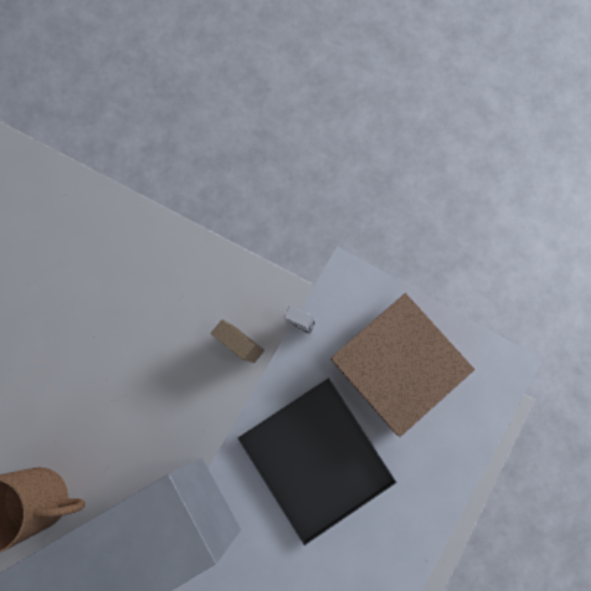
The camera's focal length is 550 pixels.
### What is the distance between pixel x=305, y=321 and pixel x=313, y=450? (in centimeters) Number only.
19

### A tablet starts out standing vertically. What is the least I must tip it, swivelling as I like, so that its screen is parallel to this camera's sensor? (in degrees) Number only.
79

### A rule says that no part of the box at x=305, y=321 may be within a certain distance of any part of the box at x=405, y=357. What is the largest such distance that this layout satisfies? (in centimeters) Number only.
5

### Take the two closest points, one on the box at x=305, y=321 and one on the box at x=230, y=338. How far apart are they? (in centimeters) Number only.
5

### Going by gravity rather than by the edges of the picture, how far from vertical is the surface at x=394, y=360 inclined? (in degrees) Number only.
90

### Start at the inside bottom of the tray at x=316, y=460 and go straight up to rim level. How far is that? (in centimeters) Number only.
2

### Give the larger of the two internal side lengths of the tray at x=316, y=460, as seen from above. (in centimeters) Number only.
16

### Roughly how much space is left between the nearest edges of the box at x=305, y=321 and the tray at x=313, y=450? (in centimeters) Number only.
6

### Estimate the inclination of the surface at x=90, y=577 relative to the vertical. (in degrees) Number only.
90

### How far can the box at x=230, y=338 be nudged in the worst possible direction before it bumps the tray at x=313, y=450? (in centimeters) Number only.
7

